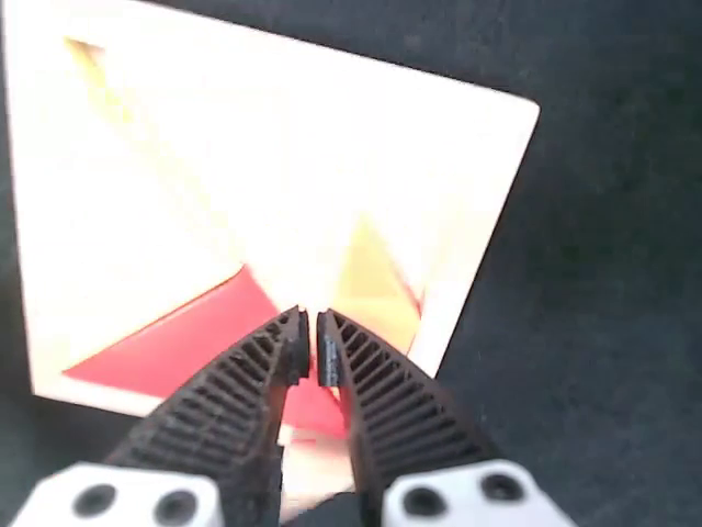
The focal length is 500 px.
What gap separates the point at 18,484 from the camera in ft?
0.645

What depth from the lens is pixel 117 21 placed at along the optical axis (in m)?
0.118

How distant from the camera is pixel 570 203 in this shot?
0.132 metres

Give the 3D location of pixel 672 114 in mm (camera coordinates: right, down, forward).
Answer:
(79, -34, 121)

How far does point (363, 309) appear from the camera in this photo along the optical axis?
14.7cm

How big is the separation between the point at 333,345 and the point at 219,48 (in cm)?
7.5

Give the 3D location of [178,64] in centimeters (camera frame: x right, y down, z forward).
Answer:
(-4.0, -4.6, 12.0)

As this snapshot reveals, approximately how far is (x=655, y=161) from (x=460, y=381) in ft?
0.274

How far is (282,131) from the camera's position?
12.8 cm

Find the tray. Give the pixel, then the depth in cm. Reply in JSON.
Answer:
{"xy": [499, 187], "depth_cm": 12.9}

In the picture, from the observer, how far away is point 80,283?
0.493ft

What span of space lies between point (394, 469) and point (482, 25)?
0.096 meters

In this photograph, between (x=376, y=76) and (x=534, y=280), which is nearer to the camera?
(x=376, y=76)

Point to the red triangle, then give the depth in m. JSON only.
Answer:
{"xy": [181, 344], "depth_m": 0.155}

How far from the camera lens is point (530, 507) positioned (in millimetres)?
71

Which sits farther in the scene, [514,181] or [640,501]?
[640,501]

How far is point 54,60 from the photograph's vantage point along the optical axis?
0.401 feet

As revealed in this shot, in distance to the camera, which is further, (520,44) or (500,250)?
(500,250)

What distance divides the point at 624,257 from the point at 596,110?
4.3 cm
